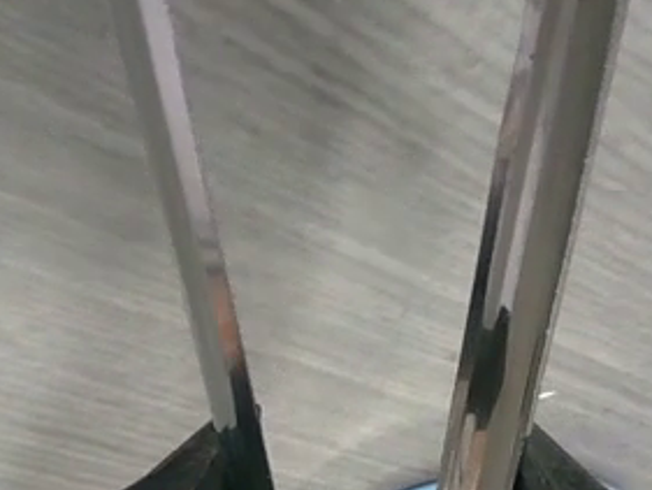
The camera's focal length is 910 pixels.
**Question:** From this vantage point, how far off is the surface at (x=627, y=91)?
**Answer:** ~15.6 centimeters

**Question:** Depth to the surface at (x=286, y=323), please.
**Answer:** ~18.2 centimeters

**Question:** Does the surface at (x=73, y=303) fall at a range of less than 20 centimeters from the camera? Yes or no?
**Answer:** yes

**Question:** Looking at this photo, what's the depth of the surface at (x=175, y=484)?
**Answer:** ~10.7 centimeters

